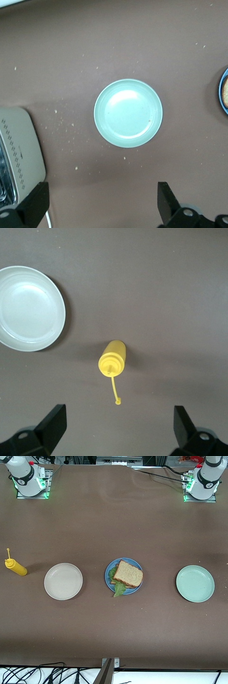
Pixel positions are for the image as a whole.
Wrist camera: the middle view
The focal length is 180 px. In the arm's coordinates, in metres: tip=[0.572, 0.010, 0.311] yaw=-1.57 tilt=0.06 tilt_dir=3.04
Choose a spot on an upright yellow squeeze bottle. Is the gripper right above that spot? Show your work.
Upright yellow squeeze bottle: at (112, 358)
Where the gripper would land: (128, 344)
Gap right in the picture: about -0.028 m
Gap up in the picture: about 0.000 m
Picture right, in the arm's axes = (cos(yaw), sin(yaw)) = (cos(-1.57), sin(-1.57)) = (0.001, -1.000)
Picture up, in the arm's axes = (-sin(yaw), cos(yaw)) = (1.000, 0.001)
Move = gap right * picture right + gap up * picture up = -0.028 * (0.001, -1.000) + 0.000 * (1.000, 0.001) = (0.000, 0.028) m
Goal = tip + move = (0.572, 0.010) + (0.000, 0.028) = (0.572, 0.038) m
Distance to move = sqrt(0.000^2 + 0.028^2) = 0.028 m
Lined up (within 0.02 m)? 0.028 >= 0.02, so no
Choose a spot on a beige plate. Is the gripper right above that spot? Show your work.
Beige plate: at (22, 308)
Where the gripper would land: (128, 344)
Gap right in the picture: about -0.260 m
Gap up in the picture: about 0.095 m
Picture right, in the arm's axes = (cos(yaw), sin(yaw)) = (cos(-1.57), sin(-1.57)) = (0.001, -1.000)
Picture up, in the arm's axes = (-sin(yaw), cos(yaw)) = (1.000, 0.001)
Move = gap right * picture right + gap up * picture up = -0.260 * (0.001, -1.000) + 0.095 * (1.000, 0.001) = (0.095, 0.260) m
Goal = tip + move = (0.572, 0.010) + (0.095, 0.260) = (0.667, 0.270) m
Distance to move = sqrt(0.095^2 + 0.260^2) = 0.277 m
Lined up (within 0.02 m)? 0.277 >= 0.02, so no
